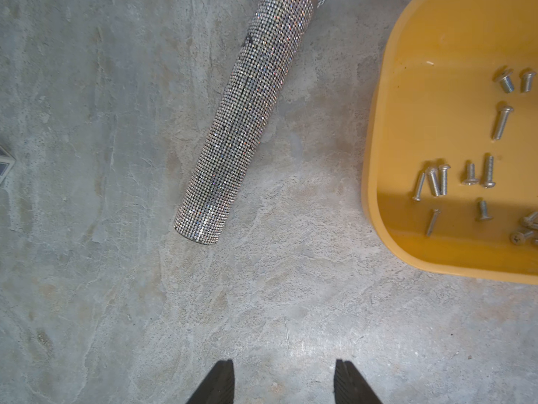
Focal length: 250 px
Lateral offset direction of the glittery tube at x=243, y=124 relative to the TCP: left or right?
left
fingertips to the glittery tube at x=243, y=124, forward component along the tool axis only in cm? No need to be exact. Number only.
13
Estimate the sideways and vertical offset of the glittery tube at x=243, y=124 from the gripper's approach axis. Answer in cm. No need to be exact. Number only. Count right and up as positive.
-3, 7
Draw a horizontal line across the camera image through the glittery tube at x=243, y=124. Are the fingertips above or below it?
below
